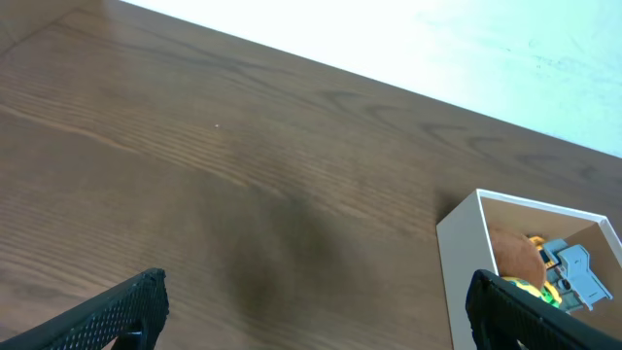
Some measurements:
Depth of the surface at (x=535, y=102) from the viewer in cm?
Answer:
Close to 61.1 centimeters.
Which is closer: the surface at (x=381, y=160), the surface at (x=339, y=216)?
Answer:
Closer: the surface at (x=339, y=216)
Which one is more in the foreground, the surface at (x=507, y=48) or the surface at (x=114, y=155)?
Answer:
The closer one is the surface at (x=114, y=155).
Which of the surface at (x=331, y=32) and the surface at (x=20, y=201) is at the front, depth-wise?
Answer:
The surface at (x=20, y=201) sits closer.
